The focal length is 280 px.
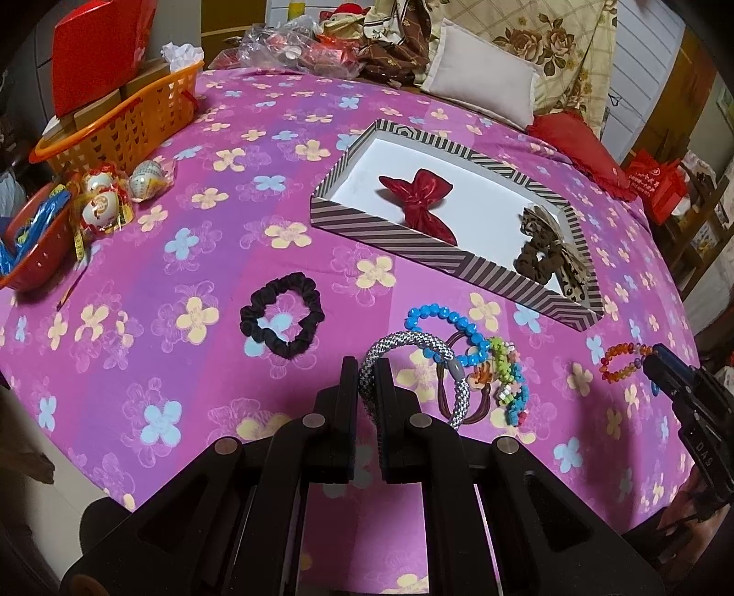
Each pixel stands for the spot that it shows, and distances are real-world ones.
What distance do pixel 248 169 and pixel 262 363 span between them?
0.811 feet

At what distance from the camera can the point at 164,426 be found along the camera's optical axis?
0.152 meters

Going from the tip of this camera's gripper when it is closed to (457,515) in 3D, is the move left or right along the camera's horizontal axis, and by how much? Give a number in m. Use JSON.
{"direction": "right", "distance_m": 0.020}

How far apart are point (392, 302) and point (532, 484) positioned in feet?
0.630

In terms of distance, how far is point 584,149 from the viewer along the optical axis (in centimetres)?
57.4

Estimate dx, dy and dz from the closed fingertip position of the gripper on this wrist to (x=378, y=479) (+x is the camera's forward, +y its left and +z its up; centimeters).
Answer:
(3.1, -1.0, -8.5)

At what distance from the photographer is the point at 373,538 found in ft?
0.451

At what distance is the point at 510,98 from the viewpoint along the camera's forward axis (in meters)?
0.672

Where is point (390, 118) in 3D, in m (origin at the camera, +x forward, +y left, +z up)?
(0.451, -0.050, 0.339)

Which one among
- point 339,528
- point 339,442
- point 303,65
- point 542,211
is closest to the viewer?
point 339,442

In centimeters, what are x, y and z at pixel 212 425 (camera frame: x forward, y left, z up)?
(16.2, 10.4, -8.6)

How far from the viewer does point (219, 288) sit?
218 millimetres

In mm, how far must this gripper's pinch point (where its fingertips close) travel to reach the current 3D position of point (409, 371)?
86

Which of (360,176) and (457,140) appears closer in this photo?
(360,176)

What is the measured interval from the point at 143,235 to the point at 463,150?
0.431 metres

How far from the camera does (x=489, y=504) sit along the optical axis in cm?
5.7

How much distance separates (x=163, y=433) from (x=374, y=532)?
0.532 ft

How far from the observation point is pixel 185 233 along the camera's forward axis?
24.3 centimetres

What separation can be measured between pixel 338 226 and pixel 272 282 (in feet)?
0.276

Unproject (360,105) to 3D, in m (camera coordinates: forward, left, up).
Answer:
(0.468, 0.005, 0.389)

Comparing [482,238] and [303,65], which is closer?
[482,238]

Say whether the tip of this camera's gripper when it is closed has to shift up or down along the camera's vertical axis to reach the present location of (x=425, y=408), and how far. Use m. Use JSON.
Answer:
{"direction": "down", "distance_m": 0.045}

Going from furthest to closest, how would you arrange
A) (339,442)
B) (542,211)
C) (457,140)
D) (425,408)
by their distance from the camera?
1. (457,140)
2. (542,211)
3. (425,408)
4. (339,442)

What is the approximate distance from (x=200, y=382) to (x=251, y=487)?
5.55 inches

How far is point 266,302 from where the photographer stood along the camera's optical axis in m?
0.214

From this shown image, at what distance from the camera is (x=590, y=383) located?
223mm

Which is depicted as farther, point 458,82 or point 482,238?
point 458,82
